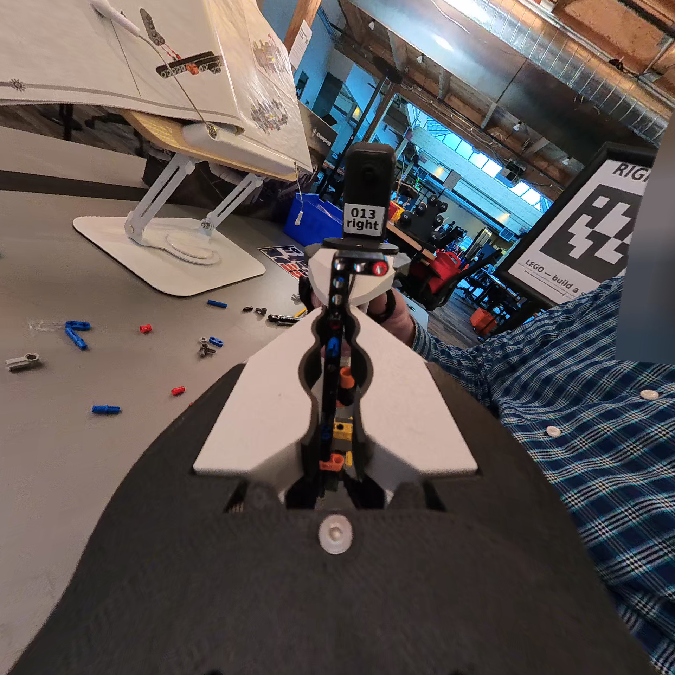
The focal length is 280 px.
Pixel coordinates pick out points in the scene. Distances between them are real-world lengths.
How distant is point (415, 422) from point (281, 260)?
580 mm

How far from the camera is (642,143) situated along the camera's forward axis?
307.2cm

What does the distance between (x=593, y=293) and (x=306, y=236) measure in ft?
1.941

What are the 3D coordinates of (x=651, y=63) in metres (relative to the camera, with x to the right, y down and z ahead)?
(3.063, -2.672, 2.762)

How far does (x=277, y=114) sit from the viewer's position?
1.387 ft

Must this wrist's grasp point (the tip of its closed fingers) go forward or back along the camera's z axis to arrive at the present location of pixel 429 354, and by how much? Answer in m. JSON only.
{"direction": "forward", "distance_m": 0.218}

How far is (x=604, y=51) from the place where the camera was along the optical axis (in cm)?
274.7

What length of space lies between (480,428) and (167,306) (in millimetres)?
345

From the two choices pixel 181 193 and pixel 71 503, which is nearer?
pixel 71 503

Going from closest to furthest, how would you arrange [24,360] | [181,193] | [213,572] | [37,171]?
1. [213,572]
2. [24,360]
3. [37,171]
4. [181,193]

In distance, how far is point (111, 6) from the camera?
0.641 feet

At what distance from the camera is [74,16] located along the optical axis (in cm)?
18.7

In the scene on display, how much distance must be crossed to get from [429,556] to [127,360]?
0.934 feet

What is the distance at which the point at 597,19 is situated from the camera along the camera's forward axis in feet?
9.198

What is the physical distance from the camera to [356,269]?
0.433 ft

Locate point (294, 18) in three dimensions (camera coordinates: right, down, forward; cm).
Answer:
(-52.8, -391.7, 347.3)

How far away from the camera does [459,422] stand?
74mm

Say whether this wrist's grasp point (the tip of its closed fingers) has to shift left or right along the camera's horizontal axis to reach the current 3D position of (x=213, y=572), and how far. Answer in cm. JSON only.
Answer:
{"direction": "left", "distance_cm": 2.0}

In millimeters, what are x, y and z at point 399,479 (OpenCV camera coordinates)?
(14, 33, 66)

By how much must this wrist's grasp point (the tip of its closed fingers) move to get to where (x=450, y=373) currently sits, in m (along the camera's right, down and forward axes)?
(0.157, 0.065, 0.241)

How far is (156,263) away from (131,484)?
37.9 cm

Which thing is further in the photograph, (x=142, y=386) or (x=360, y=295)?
(x=142, y=386)

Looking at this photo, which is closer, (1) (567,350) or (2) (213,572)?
(2) (213,572)

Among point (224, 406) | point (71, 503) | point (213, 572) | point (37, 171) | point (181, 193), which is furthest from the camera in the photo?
point (181, 193)

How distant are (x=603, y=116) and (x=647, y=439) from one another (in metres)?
4.727

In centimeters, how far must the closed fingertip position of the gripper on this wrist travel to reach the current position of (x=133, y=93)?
23.7

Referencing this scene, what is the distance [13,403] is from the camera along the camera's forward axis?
184mm
